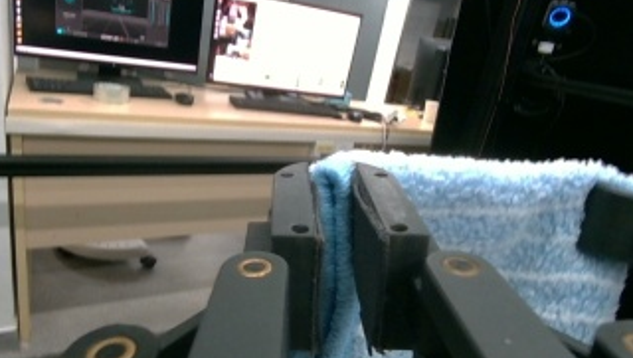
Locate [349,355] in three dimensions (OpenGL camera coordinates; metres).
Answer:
(0.007, -0.038, -0.094)

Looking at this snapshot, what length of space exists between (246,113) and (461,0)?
0.755m

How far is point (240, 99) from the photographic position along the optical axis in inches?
62.29

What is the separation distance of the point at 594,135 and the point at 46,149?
1.563m

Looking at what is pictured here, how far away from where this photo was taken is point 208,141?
131.2 centimetres

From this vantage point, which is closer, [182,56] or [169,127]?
[169,127]

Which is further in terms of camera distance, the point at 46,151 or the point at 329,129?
the point at 329,129

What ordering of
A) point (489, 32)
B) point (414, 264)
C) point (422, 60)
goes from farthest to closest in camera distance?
point (422, 60) > point (489, 32) > point (414, 264)

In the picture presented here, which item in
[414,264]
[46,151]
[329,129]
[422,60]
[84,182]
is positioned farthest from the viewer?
[422,60]

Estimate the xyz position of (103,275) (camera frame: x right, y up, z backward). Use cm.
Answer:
(-84.3, -38.4, -163.9)

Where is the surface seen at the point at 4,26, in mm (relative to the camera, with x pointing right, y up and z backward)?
(-830, 406, -1075)

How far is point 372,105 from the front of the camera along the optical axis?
212.4cm

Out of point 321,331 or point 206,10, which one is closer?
point 321,331

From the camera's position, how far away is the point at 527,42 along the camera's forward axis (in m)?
1.372

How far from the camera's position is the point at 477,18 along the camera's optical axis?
1.315 m

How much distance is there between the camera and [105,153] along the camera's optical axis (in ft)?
3.788

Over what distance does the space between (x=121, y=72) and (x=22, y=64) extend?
31.6cm

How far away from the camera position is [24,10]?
49.74 inches

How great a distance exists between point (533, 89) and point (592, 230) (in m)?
1.456

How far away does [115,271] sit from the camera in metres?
1.683

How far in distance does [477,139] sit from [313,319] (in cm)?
149.6

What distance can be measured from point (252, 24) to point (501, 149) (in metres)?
1.006

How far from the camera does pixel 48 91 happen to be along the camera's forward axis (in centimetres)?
119.4
